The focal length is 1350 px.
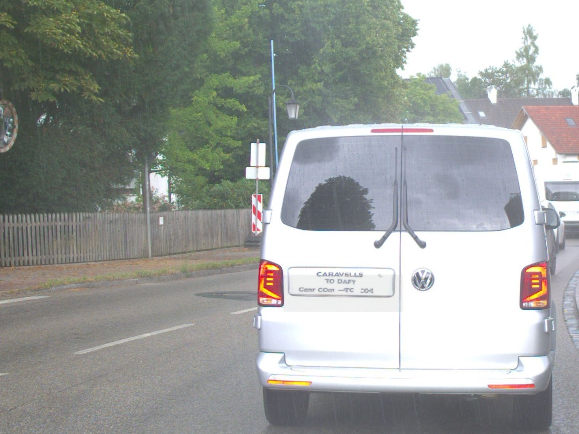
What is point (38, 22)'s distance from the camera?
926 inches

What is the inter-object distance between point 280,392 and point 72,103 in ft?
64.2

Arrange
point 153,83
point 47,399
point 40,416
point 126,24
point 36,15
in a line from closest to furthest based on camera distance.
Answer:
point 40,416, point 47,399, point 36,15, point 126,24, point 153,83

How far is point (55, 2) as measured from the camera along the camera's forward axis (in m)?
22.3

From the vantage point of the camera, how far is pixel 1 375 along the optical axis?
451 inches

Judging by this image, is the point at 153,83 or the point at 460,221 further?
the point at 153,83

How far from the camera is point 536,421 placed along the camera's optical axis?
777 centimetres

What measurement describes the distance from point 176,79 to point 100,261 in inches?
155

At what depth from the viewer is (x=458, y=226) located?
7882 mm

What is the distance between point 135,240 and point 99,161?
7.44ft

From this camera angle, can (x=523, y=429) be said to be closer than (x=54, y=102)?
Yes

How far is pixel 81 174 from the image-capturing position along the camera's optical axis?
27.1 metres

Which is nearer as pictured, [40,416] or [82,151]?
[40,416]

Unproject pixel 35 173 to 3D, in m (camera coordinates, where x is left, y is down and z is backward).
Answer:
(4.98, -0.84, -26.64)

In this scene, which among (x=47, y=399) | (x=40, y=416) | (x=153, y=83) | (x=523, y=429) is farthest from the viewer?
(x=153, y=83)

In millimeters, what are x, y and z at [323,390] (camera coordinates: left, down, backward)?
(-197, 1009, -7910)

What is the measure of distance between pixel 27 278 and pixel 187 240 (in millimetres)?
8521

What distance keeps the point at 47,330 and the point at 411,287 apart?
324 inches

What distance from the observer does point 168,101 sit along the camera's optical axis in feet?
91.6

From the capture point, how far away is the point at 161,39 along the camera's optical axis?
28357 millimetres

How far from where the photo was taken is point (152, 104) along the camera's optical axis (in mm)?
28405

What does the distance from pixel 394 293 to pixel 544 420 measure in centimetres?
113

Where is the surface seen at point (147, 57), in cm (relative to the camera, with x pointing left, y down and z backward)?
(271, -304, -2597)
